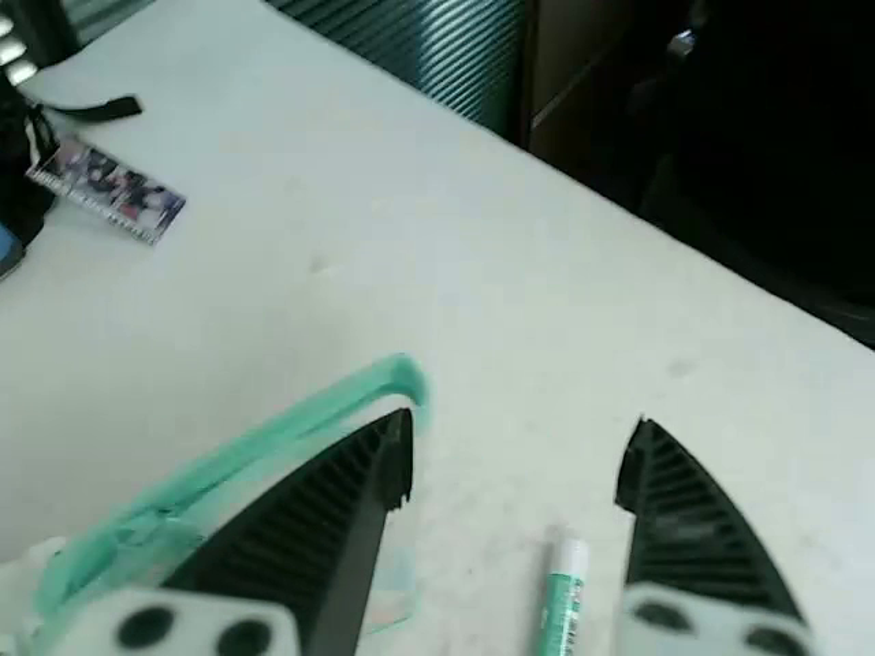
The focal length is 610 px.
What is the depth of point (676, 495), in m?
0.102
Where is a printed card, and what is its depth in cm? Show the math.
Position in the image: (105, 185)
Endpoints: (93, 211), (121, 164)
Span in the image = sqrt((121 - 93)**2 + (211 - 164)**2) = 55 px
True span ~ 4.3 cm
Depth = focal length * true span / span in the image = 610 * 4.3 / 55 = 47.7 cm
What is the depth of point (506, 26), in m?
1.072
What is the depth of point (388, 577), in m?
0.357
